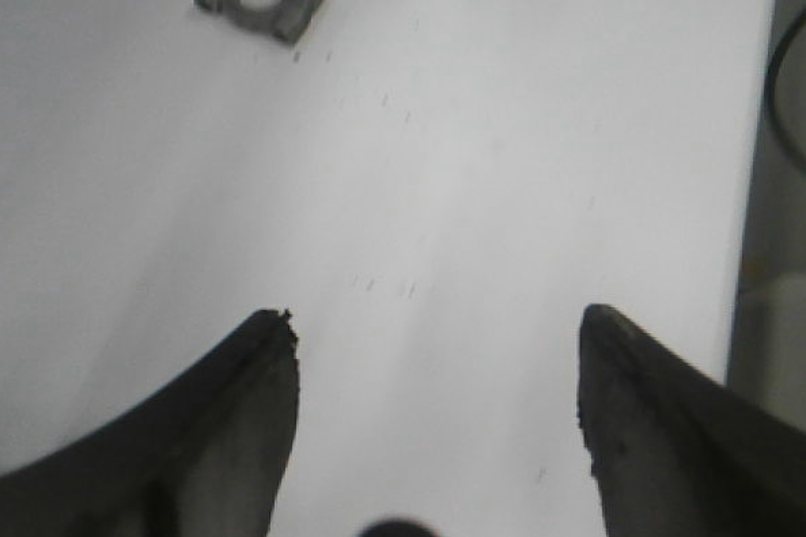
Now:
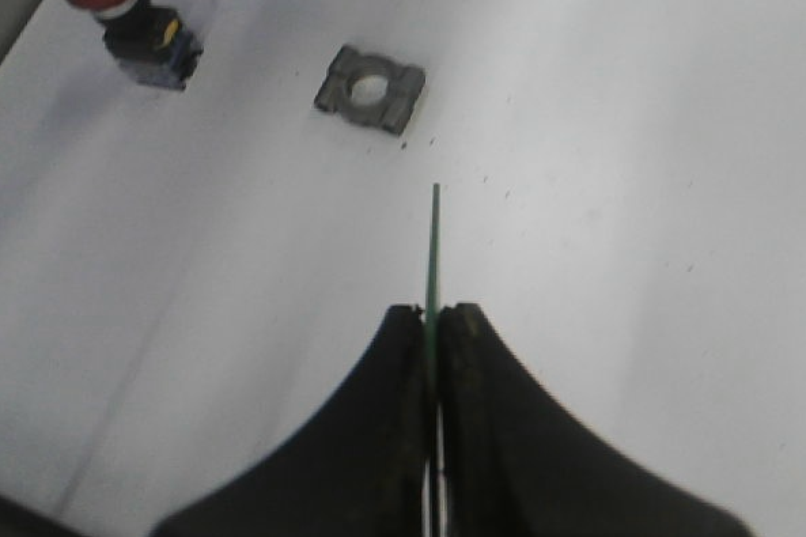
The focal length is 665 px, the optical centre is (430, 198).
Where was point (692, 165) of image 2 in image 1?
[594, 105]
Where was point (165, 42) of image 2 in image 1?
out of view
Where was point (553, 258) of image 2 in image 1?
[449, 186]
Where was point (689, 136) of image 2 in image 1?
[593, 78]
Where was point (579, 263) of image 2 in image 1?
[476, 192]
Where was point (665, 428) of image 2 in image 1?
[549, 361]
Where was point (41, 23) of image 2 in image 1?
out of view
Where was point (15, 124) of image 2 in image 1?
out of view
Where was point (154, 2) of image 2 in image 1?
out of view
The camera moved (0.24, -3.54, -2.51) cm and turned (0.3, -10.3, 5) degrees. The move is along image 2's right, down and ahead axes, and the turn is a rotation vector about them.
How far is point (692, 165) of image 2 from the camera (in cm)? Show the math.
Match in image 1: (594, 105)
Lens distortion: small
With the camera's turn undone = (594, 105) rotated by (-0.3, 10.3, -5) degrees = (718, 83)
Shift in y = 83 − 165 = -82 px
Pixels from centre = 83 − 198 = -115 px
Depth = (focal length × move down − pixels from centre × move ahead) / shift = (665 × (-3.54) − (-115) × (-2.51)) / (-82) = (-2354.1 − 288.65) / (-82) = -2642.75 / (-82) = 32.2 cm
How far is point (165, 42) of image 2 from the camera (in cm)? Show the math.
Match in image 1: out of view, so can't triangulate
Depth by eye ≈ 36.1 cm
